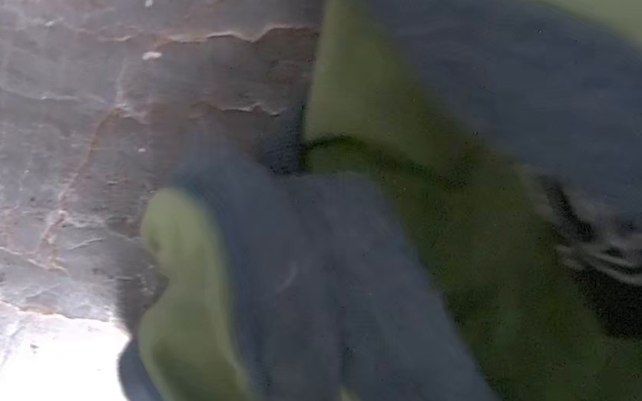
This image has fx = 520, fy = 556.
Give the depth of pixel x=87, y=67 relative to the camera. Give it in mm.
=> 139
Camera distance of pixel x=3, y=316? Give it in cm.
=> 13.6
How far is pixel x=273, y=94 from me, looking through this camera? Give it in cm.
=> 16.2
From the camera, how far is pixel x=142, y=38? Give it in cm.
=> 14.4
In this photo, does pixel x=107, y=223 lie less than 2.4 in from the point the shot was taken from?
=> no
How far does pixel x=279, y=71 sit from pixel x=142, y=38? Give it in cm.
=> 4.4
